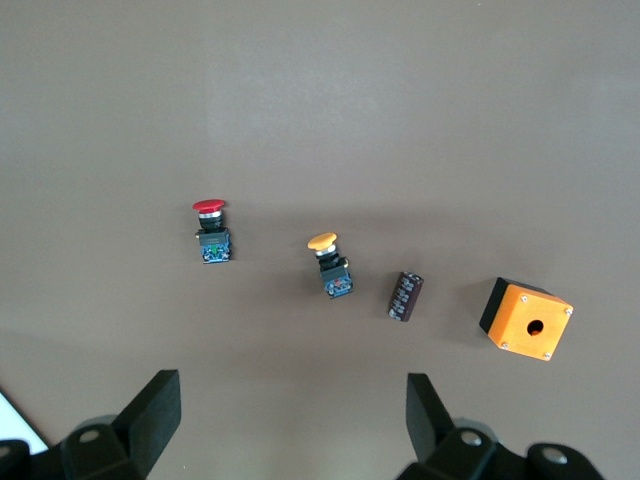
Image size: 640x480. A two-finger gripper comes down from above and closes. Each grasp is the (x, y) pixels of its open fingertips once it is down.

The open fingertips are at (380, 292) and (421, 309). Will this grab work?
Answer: Yes

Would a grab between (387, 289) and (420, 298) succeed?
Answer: Yes

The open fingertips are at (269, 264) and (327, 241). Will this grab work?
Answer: No

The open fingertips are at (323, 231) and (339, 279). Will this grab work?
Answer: No

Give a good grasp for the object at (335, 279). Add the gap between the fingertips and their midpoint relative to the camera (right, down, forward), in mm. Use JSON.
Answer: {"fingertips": [[312, 269], [353, 255]], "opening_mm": 58, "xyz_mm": [13, 28, 517]}

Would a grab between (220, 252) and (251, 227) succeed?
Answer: No

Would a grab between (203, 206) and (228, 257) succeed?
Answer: No

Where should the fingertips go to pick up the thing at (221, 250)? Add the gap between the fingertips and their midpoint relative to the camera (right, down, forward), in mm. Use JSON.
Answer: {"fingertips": [[193, 231], [237, 227]], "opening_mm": 58, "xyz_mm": [-140, -16, 506]}

